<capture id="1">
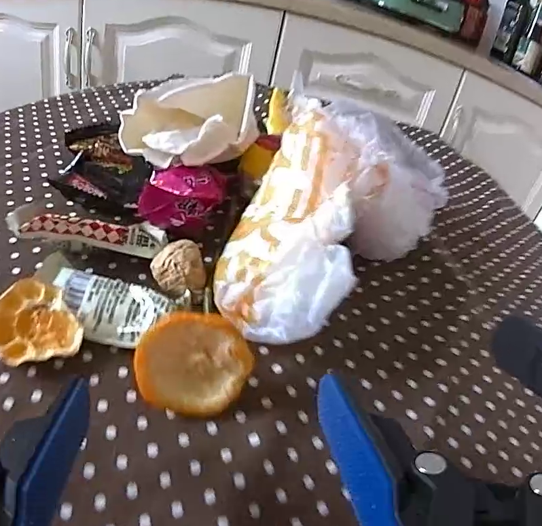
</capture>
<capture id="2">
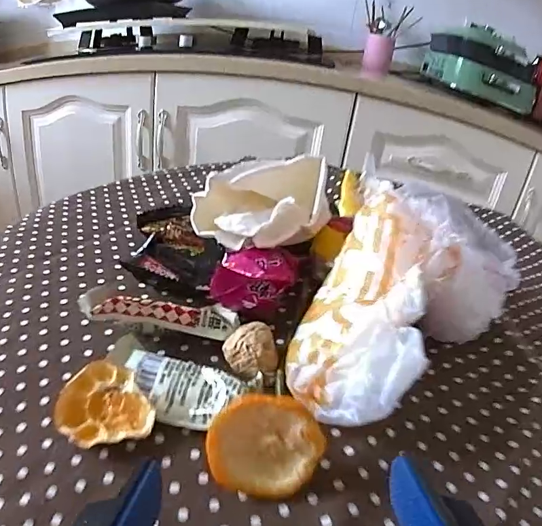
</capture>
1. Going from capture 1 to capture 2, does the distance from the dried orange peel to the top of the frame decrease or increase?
Increase.
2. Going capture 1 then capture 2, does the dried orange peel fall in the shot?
Yes.
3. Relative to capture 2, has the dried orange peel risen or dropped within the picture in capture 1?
Risen.
